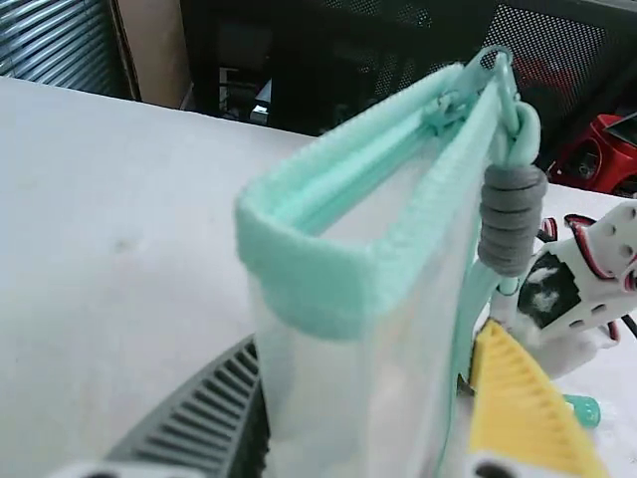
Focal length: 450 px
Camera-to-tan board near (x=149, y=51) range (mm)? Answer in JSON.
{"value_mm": 1100}
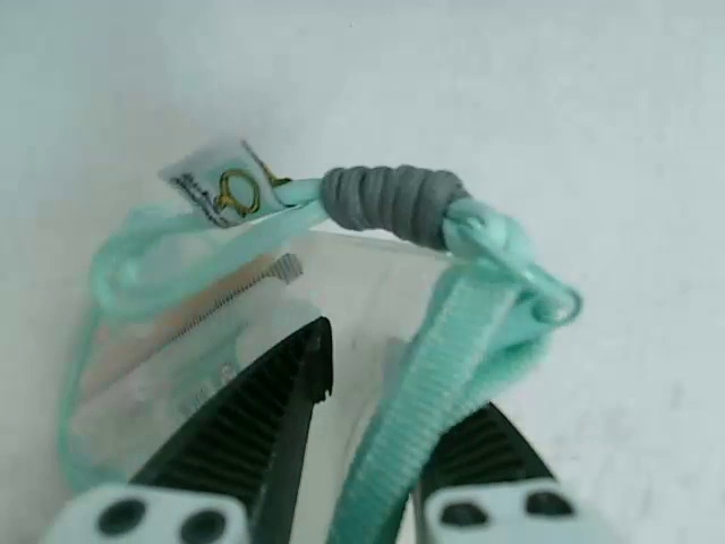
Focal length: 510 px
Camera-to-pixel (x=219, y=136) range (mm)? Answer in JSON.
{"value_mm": 216}
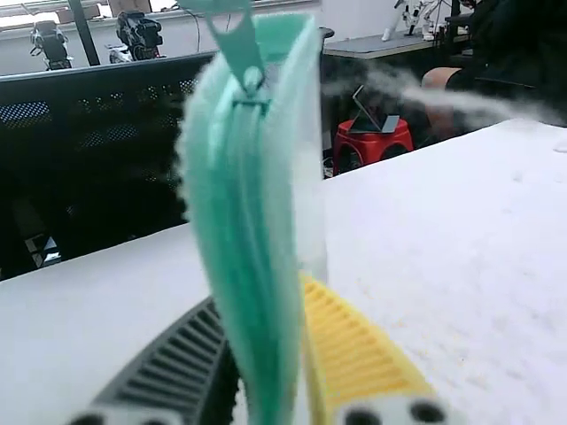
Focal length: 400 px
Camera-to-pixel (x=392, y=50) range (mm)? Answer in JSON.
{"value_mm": 1876}
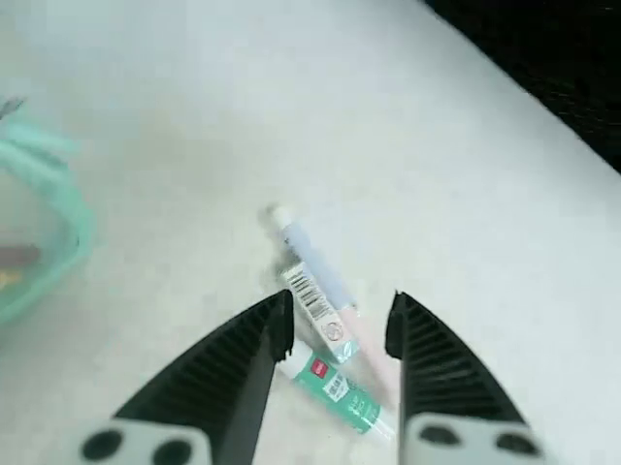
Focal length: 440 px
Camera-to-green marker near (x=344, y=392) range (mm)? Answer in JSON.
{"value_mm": 251}
